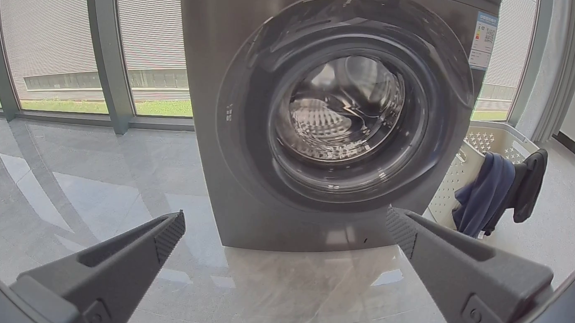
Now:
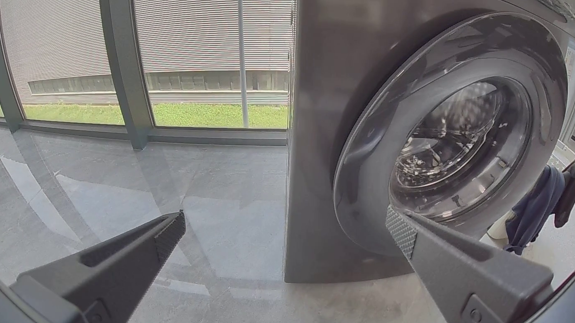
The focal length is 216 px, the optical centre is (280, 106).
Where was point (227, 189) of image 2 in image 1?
[191, 168]
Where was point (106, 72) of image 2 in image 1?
[94, 67]
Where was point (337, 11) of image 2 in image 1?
[207, 9]
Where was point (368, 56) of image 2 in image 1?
[233, 38]
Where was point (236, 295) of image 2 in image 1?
[182, 254]
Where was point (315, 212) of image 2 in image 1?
[223, 168]
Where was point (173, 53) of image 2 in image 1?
[151, 48]
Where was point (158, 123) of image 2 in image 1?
[139, 112]
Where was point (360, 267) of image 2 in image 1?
[285, 235]
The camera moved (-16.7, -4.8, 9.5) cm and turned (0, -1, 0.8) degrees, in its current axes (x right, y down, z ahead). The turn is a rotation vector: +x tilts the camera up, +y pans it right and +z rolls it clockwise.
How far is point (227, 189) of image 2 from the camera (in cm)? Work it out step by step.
Same point in image 1: (191, 168)
Lens distortion: too large to triangulate
Depth by eye ≈ 82.4 cm
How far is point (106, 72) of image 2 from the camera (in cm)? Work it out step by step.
Same point in image 1: (94, 67)
Lens distortion: too large to triangulate
Depth by eye ≈ 99.5 cm
